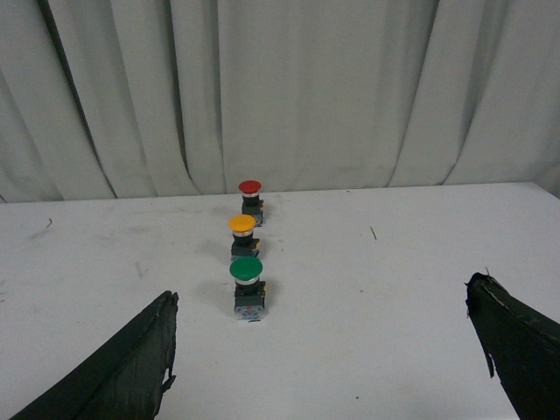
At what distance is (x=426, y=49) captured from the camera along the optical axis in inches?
21.93

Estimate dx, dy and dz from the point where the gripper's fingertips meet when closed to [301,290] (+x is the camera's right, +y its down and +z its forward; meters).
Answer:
(0.020, 0.082, 0.374)

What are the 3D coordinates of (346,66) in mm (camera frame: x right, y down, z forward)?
(107, -242, 569)

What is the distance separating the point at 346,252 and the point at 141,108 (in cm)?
42.1

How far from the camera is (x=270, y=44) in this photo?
54.7 centimetres

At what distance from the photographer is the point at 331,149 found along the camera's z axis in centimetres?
66.2

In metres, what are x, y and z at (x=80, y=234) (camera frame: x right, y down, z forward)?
(-0.356, 0.035, 0.615)

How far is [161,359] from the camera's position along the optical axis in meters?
0.088

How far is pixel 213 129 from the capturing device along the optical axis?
630mm

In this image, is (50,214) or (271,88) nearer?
(271,88)

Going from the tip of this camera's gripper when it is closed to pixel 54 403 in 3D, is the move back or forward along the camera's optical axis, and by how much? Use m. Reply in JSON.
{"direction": "back", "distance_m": 0.039}

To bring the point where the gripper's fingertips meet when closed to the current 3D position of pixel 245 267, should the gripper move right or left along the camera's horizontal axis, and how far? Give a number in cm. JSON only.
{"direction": "left", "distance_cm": 4.8}

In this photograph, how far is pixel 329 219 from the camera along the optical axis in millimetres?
632

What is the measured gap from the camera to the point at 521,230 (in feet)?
1.911

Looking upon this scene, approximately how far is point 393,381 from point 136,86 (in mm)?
564

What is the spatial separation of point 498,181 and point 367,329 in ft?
1.690

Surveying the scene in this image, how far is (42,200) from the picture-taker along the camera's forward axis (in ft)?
2.383

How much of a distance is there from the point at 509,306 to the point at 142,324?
0.290ft

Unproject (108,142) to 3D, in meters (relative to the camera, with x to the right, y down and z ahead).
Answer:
(-0.316, -0.133, 0.638)

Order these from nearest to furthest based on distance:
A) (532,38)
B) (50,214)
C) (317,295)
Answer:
(317,295)
(532,38)
(50,214)

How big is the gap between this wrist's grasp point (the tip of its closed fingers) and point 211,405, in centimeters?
30.2

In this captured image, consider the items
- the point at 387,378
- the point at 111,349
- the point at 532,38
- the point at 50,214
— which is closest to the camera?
the point at 111,349

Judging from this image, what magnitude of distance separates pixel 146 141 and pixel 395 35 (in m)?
0.460

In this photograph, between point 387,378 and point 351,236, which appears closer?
point 387,378

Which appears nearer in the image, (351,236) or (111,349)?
(111,349)

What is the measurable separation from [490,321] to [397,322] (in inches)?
14.12

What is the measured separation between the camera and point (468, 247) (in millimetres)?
549
